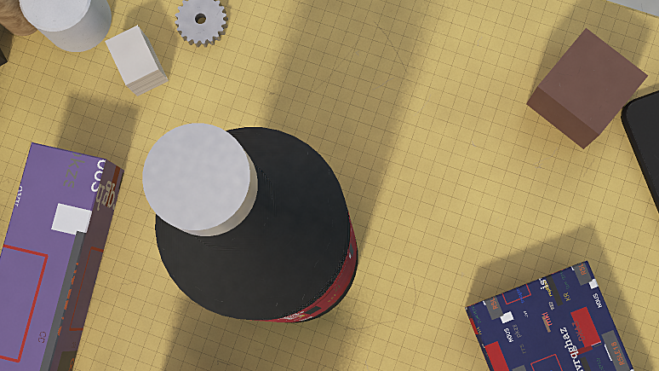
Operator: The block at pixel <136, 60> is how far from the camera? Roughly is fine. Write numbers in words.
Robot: Five hundred sixty-one millimetres.
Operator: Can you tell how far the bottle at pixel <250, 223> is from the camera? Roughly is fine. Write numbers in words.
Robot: Two hundred ninety-nine millimetres.
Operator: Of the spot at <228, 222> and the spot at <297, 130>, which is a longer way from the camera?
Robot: The spot at <297, 130>.
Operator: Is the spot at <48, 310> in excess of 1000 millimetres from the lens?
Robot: No.
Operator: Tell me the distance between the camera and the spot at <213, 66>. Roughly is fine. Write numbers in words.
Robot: Five hundred eighty-six millimetres.
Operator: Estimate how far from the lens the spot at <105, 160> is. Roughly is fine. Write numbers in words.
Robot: Five hundred forty millimetres.
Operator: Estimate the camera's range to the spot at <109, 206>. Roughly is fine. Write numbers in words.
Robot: Five hundred sixty-five millimetres.
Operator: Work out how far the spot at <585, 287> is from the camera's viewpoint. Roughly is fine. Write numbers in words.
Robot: Five hundred thirty millimetres.
